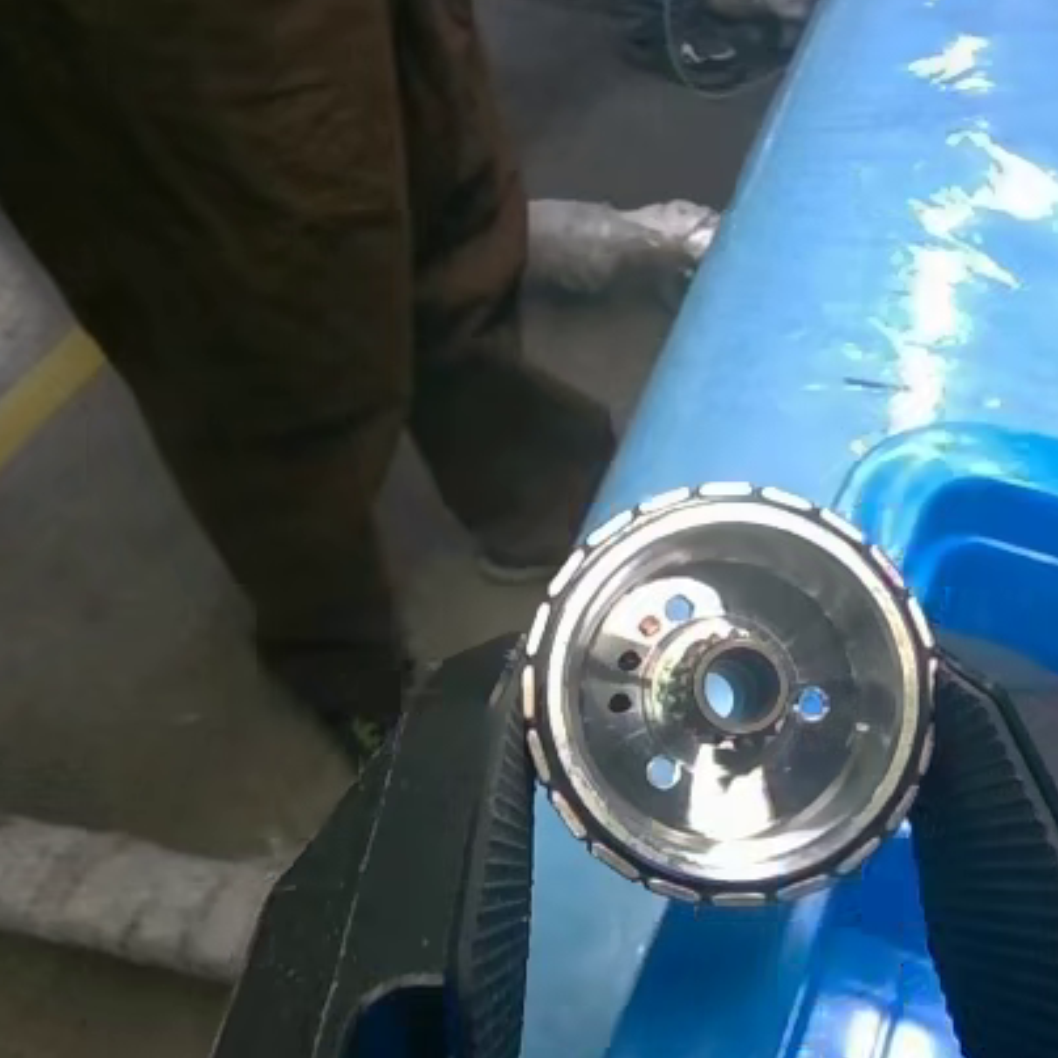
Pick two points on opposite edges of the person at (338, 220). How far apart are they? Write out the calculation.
Physical span ≈ 32.5 cm
Edge pixels: (99, 343), (505, 136)
Span in pixels = √((505 - 99)² + (343 - 136)²) = 456 px
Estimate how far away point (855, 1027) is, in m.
0.17
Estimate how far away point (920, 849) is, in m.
0.09
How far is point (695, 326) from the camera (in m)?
0.28
